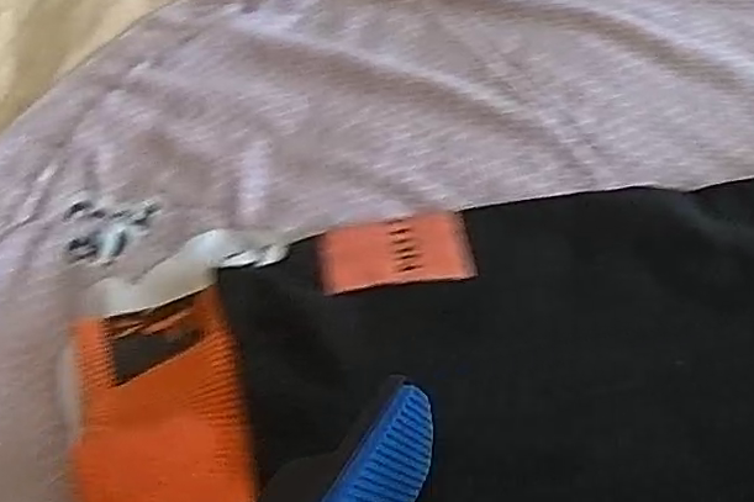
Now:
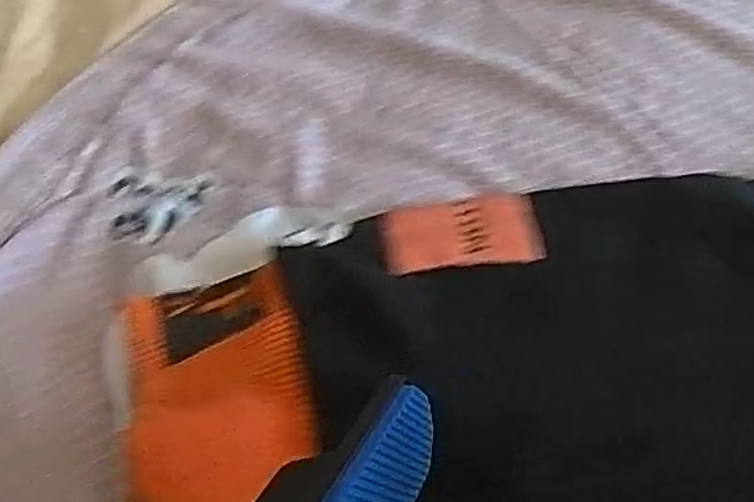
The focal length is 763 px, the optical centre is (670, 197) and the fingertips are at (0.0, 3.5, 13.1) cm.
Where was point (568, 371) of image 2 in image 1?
[496, 388]
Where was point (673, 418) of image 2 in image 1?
[600, 434]
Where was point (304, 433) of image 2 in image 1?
[240, 452]
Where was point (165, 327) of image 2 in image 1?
[113, 348]
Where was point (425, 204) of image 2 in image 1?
[360, 223]
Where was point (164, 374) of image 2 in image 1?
[111, 395]
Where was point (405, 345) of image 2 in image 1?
[336, 365]
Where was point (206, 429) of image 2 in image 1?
[150, 449]
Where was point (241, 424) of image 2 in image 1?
[182, 444]
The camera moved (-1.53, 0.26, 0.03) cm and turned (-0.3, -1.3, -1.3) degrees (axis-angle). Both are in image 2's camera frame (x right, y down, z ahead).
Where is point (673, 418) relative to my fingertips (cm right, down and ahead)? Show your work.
Match in image 1: (600, 434)
Lens distortion: small
Without the rotation = (600, 434) rotated by (0.3, 1.3, 1.3) degrees = (612, 428)
Parallax in x = 612 − 673 = -61 px
Pixels from centre = 612 − 670 = -58 px
Depth = (focal length × move right − pixels from centre × move ahead) ÷ parallax = (763 × (-1.53) − (-58) × 0.03) ÷ (-61) = (-1167.39 − (-1.74)) ÷ (-61) = -1165.65 ÷ (-61) = 19.1 cm
Right of the camera = (x − centre x) × depth ÷ focal length = (673 − 670) × 19.1 ÷ 763 = 0.1 cm
Down from the camera = (y − centre y) × depth ÷ focal length = (418 − 197) × 19.1 ÷ 763 = 5.5 cm
Offset = (right, down, depth) − fingertips = (0.1, 5.5, 19.1) − (0.0, 3.5, 13.1) = (0.1, 2.0, 6.0) cm
Between the fingers? no
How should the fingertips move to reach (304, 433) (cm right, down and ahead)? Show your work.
Match in image 1: (240, 452)
Lens distortion: too large to triangulate
Depth ≈ 15.5 cm
Right of the camera ≈ -8.4 cm
Down from the camera ≈ 5.4 cm
Offset = (right, down, depth) − fingertips = (-8.4, 5.4, 15.5) − (0.0, 3.5, 13.1) = (-8.4, 1.9, 2.4) cm
Between the fingers? no
